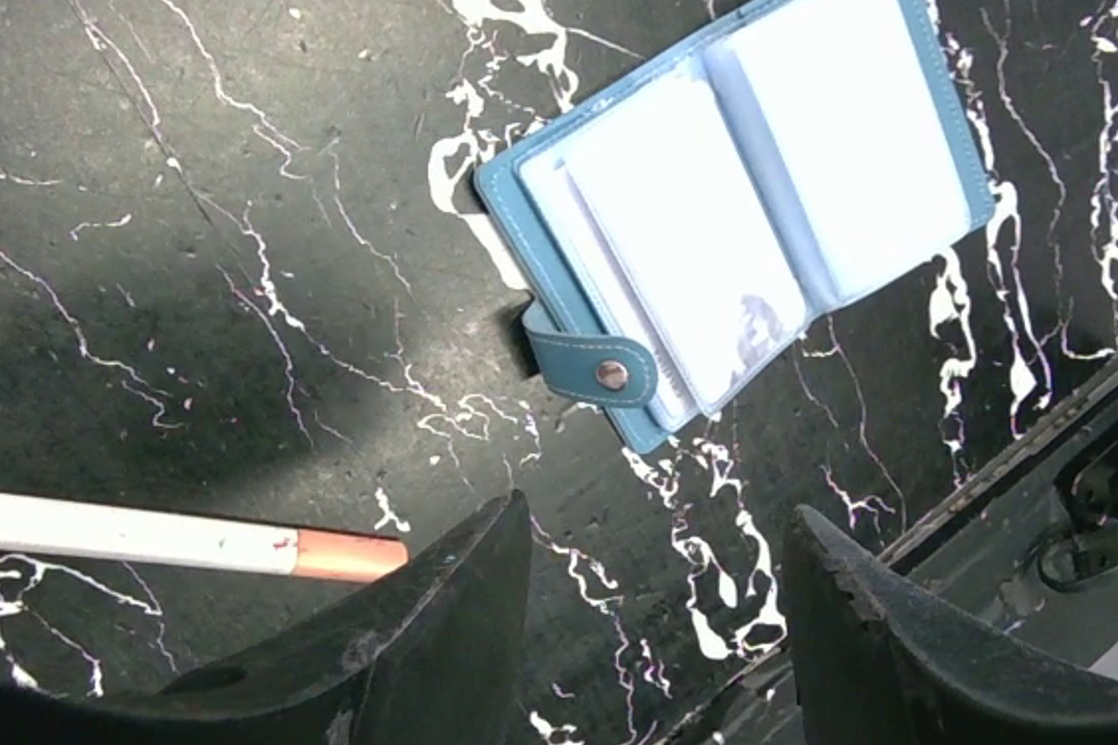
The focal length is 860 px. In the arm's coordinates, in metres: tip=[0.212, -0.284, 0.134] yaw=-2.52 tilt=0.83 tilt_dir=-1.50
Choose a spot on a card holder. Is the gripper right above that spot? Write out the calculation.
Card holder: at (728, 199)
Spot straight below the gripper: (449, 401)
Error right in the image ≈ 0.086 m
Error up in the image ≈ 0.059 m
Image right, in the arm's axes = (cos(yaw), sin(yaw)) = (cos(-2.52), sin(-2.52)) = (-0.813, -0.582)
Image up, in the arm's axes = (-sin(yaw), cos(yaw)) = (0.582, -0.813)
Move = error right * image right + error up * image up = 0.086 * (-0.813, -0.582) + 0.059 * (0.582, -0.813) = (-0.036, -0.098) m
New position = tip + move = (0.212, -0.284) + (-0.036, -0.098) = (0.176, -0.382) m
Length of the move = sqrt((-0.036)^2 + (-0.098)^2) = 0.104 m
Lined up (within 0.02 m)? 0.104 >= 0.02, so no
